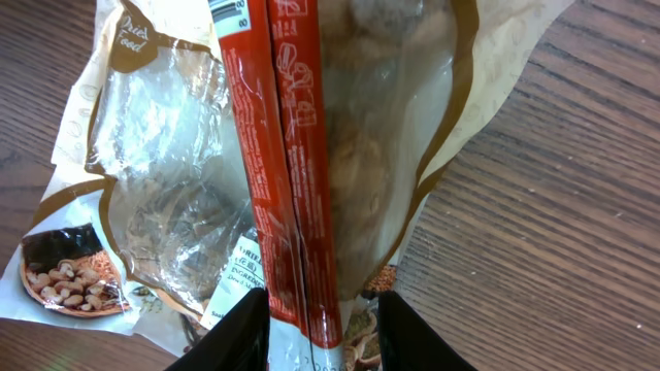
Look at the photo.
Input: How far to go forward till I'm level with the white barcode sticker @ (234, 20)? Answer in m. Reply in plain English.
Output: Roughly 0.008 m ahead of the tips.
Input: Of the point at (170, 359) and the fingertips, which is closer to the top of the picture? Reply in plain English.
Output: The fingertips are nearer the top of the picture than the point at (170, 359).
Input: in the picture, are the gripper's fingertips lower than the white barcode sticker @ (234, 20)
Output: Yes.
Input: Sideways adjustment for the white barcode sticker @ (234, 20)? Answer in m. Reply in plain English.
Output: Best guess: 0.020 m to the left.
